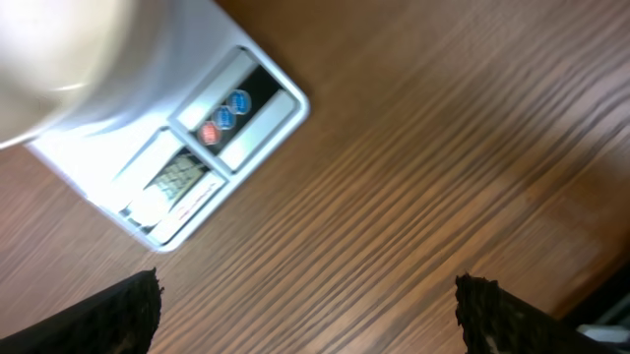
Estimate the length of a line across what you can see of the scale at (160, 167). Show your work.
True span ≈ 15.5 cm
Opposite edges: (96, 206), (252, 41)
Span in pixels = √((252 - 96)² + (206 - 41)²) = 227 px
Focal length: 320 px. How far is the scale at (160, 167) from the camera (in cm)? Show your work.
Depth = focal length × true span / span in pixels = 320 × 15.5 / 227 = 21.9 cm
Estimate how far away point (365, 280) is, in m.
0.253
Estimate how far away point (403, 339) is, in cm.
26.0
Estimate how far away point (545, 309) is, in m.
0.260
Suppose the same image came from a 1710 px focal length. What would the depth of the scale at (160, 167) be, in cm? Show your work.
Depth = focal length × true span / span in pixels = 1710 × 15.5 / 227 = 116.8 cm
